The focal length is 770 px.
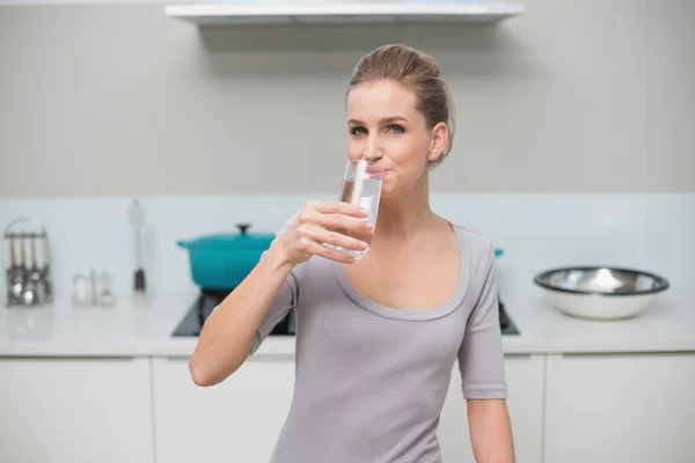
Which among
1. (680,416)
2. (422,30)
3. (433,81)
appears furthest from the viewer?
(422,30)

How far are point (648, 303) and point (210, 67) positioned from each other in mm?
1554

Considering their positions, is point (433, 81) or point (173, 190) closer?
point (433, 81)

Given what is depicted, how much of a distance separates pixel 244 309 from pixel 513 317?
50.4 inches

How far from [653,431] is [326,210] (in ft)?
4.75

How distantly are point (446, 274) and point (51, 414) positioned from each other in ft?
4.17

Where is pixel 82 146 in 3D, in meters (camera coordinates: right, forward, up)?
(-0.89, 2.59, 0.29)

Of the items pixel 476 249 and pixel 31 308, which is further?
pixel 31 308

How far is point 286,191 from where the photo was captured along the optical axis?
2592 mm

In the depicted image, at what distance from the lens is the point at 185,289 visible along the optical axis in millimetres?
2643

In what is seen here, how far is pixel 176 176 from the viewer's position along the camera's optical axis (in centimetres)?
260

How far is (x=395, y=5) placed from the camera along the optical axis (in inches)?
82.3

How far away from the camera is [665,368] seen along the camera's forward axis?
2070 millimetres

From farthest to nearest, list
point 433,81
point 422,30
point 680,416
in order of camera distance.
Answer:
point 422,30, point 680,416, point 433,81

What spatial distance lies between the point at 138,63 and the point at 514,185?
1321mm

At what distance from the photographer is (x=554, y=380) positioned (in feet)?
6.79

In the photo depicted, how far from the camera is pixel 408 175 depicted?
4.17 ft

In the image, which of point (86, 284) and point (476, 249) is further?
point (86, 284)

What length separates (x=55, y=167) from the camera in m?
2.61

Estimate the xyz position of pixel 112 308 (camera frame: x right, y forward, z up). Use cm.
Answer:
(-74, 244, -24)

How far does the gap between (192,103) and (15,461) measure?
121 centimetres

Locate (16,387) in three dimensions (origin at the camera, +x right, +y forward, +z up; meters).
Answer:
(-0.89, 2.08, -0.42)

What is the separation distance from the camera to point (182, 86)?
255cm
